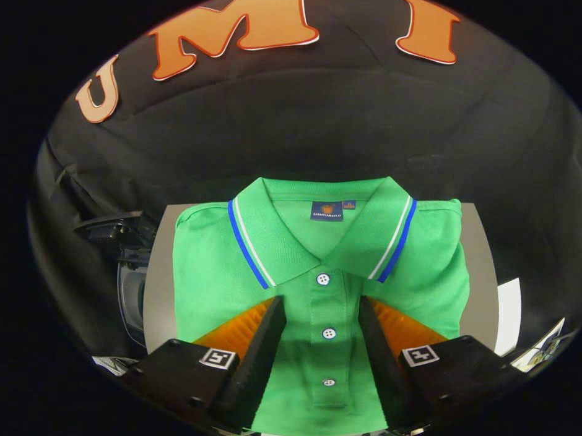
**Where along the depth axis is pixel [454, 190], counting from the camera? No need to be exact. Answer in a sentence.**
The estimated depth of pixel [454, 190] from the camera is 63 cm.

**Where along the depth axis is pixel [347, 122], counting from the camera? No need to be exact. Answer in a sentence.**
The estimated depth of pixel [347, 122] from the camera is 45 cm.

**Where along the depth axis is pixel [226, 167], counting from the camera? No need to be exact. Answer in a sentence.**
The estimated depth of pixel [226, 167] from the camera is 60 cm.

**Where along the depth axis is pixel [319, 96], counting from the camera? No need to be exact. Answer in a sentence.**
The estimated depth of pixel [319, 96] from the camera is 38 cm.

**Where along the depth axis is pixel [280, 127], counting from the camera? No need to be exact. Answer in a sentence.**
The estimated depth of pixel [280, 127] from the camera is 47 cm.

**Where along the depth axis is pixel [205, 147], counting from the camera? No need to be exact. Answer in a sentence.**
The estimated depth of pixel [205, 147] from the camera is 52 cm.

